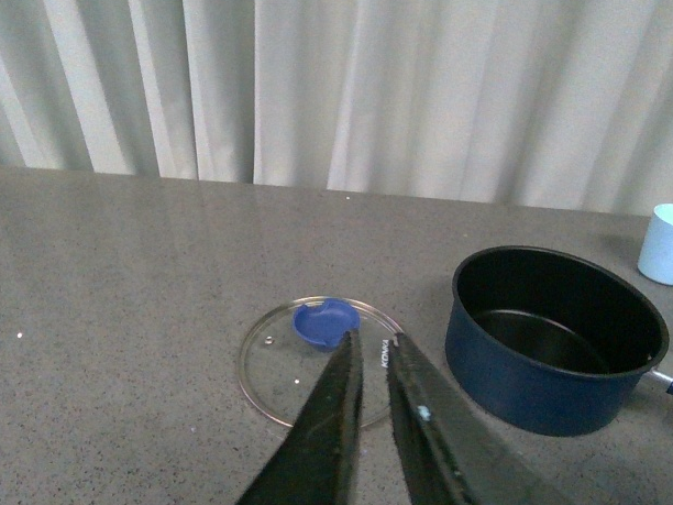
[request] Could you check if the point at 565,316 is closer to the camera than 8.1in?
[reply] No.
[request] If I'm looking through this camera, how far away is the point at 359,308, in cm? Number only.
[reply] 49.1
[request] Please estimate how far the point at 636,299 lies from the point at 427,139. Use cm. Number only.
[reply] 40.0
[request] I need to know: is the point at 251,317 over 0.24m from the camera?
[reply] Yes.
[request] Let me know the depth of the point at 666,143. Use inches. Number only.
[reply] 26.2
